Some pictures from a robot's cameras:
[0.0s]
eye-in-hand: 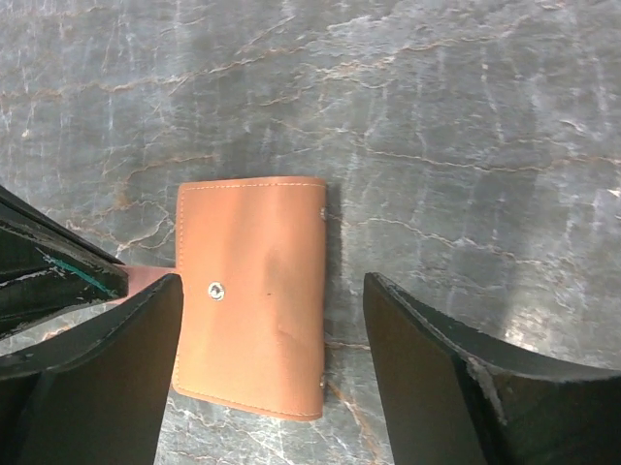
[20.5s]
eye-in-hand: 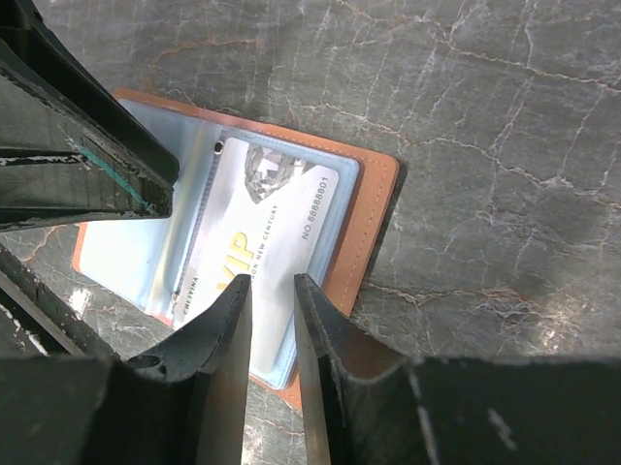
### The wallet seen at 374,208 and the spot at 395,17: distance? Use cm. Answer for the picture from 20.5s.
7.2 centimetres

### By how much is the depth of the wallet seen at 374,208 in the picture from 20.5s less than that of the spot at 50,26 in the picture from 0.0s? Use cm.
11.9 centimetres

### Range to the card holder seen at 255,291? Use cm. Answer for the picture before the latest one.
18.7 centimetres

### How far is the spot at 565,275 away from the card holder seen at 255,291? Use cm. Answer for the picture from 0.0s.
12.3 centimetres

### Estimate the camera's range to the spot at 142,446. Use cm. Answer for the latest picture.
4.0 centimetres

